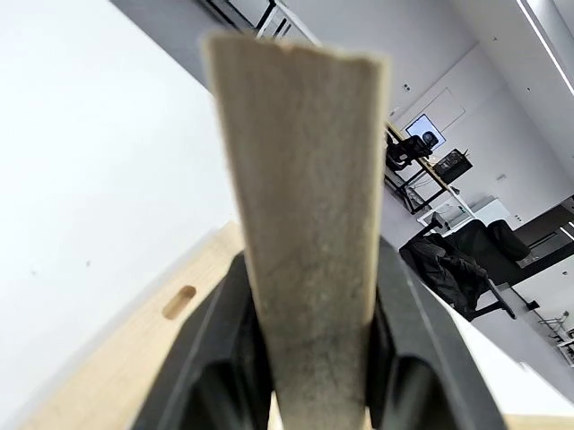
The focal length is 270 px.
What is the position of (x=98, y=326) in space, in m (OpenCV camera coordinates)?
(-0.132, 0.064, 0.180)

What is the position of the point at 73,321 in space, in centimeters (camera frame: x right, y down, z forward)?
(-14.2, 5.8, 17.3)

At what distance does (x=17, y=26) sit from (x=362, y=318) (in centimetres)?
48.6

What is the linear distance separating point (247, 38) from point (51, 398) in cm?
19.6

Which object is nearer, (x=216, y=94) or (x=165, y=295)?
(x=216, y=94)

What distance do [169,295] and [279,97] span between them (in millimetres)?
215

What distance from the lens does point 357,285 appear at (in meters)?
0.055

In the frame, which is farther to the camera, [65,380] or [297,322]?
[65,380]

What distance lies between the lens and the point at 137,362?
17.8 centimetres

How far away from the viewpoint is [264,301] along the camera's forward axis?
0.056 meters

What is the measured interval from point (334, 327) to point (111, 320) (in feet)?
0.631

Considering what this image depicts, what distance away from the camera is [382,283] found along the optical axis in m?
0.060

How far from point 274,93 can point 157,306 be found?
8.20 inches

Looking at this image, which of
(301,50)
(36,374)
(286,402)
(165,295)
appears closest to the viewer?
(301,50)

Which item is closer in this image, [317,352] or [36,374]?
[317,352]

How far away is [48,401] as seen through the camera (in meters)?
0.139

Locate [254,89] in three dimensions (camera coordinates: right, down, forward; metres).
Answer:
(-0.007, -0.023, 0.045)

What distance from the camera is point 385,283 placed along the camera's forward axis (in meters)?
0.060

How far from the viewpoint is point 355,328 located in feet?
0.187

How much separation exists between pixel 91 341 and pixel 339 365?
0.183 metres

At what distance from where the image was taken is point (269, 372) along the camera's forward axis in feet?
0.204

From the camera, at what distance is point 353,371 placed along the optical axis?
6.1 cm

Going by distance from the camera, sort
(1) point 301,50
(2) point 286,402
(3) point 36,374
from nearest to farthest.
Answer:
1. (1) point 301,50
2. (2) point 286,402
3. (3) point 36,374
